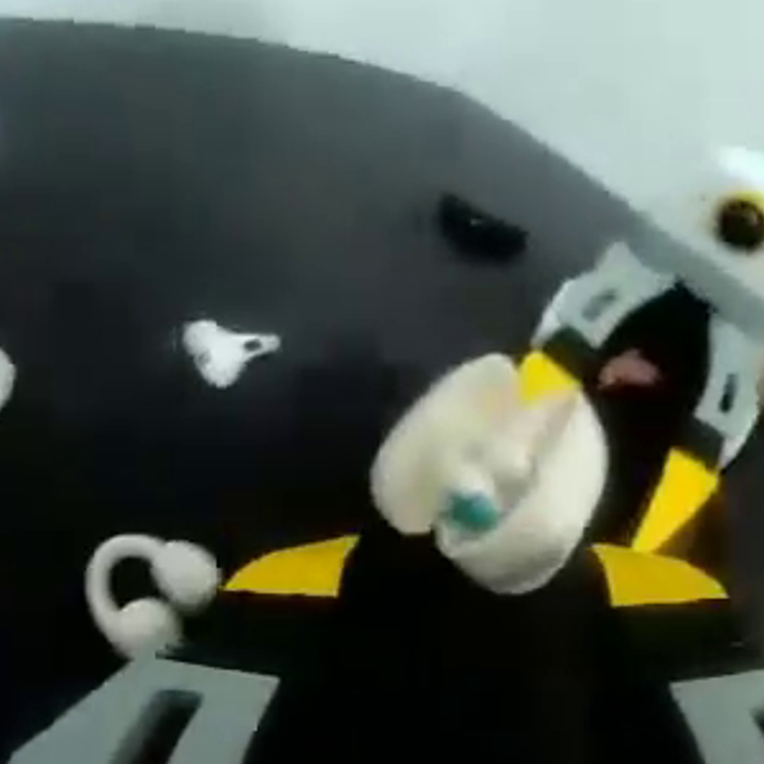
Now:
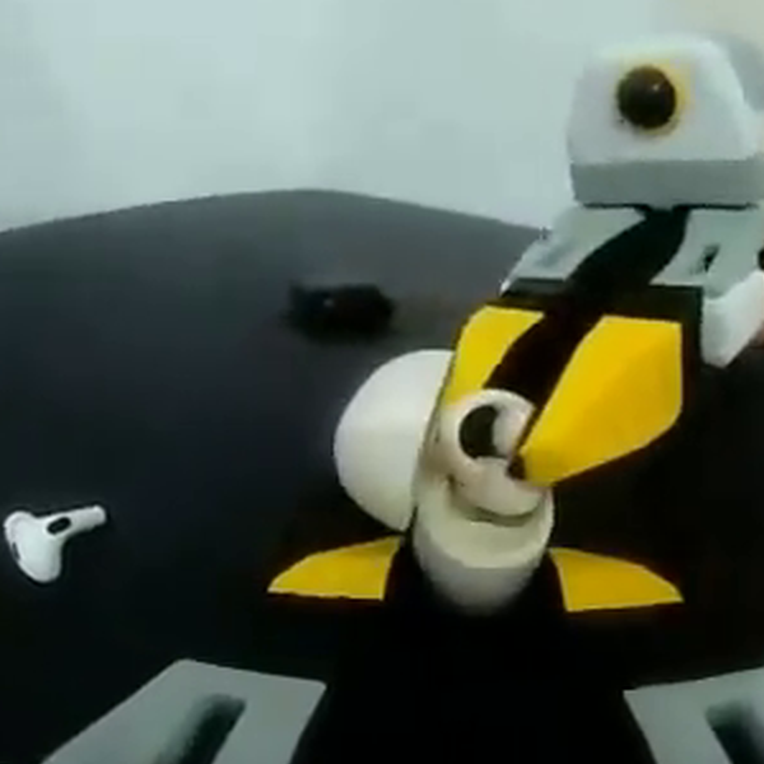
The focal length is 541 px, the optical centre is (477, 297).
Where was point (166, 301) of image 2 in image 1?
[331, 163]
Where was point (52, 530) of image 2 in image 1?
[246, 348]
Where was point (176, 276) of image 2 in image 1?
[340, 141]
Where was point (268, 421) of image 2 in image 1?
[418, 310]
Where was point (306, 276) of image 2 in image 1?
[458, 188]
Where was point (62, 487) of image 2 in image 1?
[239, 310]
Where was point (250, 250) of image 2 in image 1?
[406, 139]
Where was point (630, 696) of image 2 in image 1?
on the gripper
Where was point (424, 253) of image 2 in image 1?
[554, 200]
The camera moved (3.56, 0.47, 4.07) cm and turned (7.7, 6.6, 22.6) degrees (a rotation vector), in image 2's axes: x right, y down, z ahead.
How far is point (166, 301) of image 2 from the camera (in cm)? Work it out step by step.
Same point in image 1: (331, 163)
Lens distortion: too large to triangulate
Estimated depth ~ 28.0 cm
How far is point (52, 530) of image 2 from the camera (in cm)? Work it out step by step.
Same point in image 1: (246, 348)
Lens distortion: too large to triangulate
Estimated depth ~ 9.1 cm
